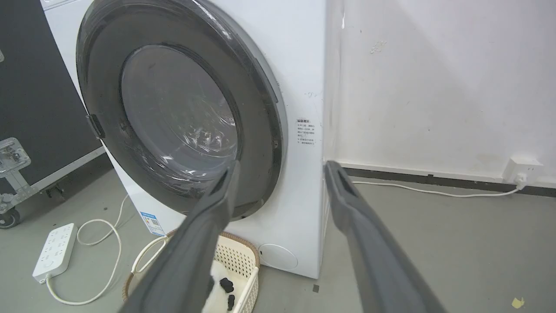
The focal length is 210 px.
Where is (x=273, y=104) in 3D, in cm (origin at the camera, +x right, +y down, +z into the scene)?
(-0.4, -7.3, 31.7)

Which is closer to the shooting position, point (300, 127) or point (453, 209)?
point (300, 127)

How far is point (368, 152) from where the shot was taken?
2.952 ft

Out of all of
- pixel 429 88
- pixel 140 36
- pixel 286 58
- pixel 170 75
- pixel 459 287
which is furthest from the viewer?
pixel 429 88

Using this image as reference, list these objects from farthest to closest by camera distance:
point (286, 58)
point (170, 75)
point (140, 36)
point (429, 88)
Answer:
point (429, 88) → point (170, 75) → point (140, 36) → point (286, 58)

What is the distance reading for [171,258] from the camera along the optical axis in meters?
0.062

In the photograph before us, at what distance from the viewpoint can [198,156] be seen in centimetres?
52.8

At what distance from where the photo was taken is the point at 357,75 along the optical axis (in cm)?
77.1

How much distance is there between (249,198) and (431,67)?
2.393 ft

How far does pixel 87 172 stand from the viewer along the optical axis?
4.145 ft

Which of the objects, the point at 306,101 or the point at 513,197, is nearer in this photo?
the point at 306,101

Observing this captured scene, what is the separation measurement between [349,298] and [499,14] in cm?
90.5

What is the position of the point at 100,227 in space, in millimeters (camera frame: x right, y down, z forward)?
(-728, 305, 855)

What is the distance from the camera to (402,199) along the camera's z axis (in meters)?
0.836

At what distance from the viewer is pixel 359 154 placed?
0.916m

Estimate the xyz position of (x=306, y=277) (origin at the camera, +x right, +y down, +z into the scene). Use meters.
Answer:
(0.087, 0.359, 0.613)

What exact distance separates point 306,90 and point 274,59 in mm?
66

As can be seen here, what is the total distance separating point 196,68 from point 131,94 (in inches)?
8.22

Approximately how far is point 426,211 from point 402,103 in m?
0.408

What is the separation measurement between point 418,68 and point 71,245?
1.407m

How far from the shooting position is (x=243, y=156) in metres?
0.388

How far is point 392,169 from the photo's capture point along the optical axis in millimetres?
897

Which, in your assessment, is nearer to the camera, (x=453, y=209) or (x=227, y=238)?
(x=227, y=238)
